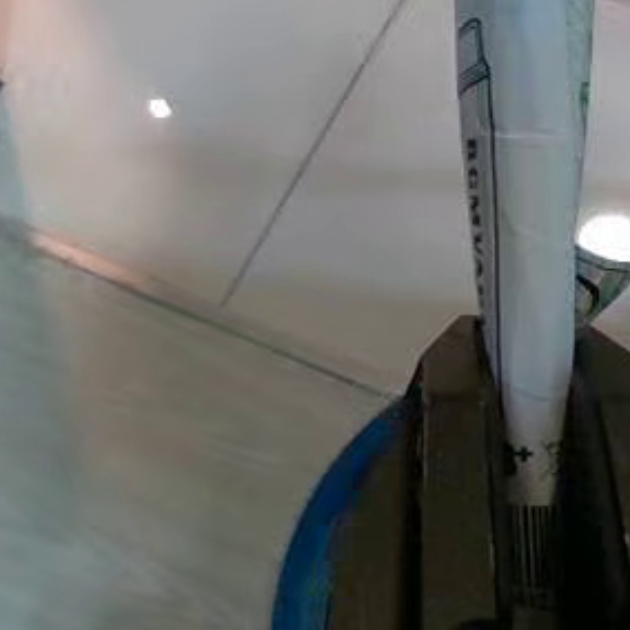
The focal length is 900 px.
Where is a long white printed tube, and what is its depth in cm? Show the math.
Location: (520, 118)
Edge pixels: (459, 110), (576, 100)
Apparent span = √((576 - 459)² + (110 - 100)²) = 117 px
Real span ≈ 1.1 cm
Distance = focal length · real span / apparent span = 900 · 1.1 / 117 = 8.5 cm
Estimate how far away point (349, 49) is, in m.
0.93
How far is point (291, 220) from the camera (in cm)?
84.0
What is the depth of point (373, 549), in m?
0.07
